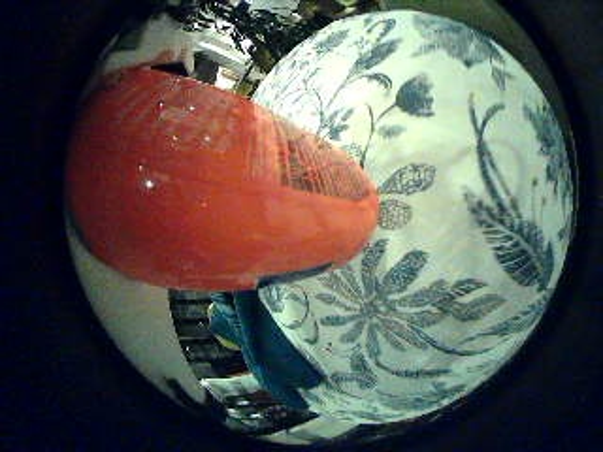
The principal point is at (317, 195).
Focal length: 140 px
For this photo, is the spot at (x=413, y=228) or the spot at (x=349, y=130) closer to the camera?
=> The spot at (x=413, y=228)
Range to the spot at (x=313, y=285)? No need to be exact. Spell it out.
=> Eleven centimetres
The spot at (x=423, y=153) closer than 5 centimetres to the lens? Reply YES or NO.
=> NO
